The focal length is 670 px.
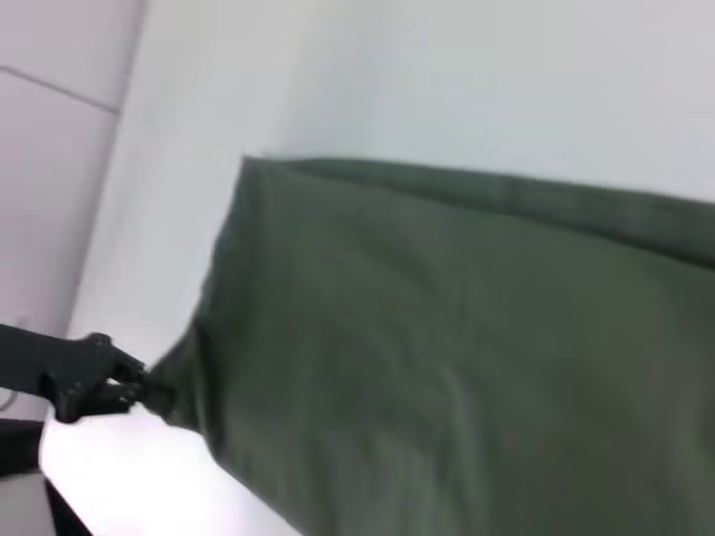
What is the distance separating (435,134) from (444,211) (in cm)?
5.4

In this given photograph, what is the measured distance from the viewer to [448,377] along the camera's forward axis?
360 mm

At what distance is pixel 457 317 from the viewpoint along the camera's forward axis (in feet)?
1.199

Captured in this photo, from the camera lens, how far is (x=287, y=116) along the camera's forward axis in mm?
538

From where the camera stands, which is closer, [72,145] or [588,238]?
[588,238]

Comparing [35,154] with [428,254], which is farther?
[35,154]

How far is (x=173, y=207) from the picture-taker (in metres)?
0.669

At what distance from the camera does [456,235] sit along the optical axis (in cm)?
38.0

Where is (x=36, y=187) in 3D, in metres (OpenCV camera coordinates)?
(-0.393, -0.100, 0.820)

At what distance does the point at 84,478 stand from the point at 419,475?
1.588 feet

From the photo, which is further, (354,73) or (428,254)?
(354,73)

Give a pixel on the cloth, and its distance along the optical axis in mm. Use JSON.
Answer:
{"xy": [469, 359], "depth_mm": 352}

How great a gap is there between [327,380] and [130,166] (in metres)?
0.449

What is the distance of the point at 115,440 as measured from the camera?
67.2 centimetres

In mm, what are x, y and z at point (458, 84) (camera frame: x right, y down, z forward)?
(56, -111, 407)

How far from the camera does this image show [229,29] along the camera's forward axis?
2.096ft

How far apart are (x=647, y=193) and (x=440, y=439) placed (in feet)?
0.516

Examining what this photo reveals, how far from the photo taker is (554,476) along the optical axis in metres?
0.302
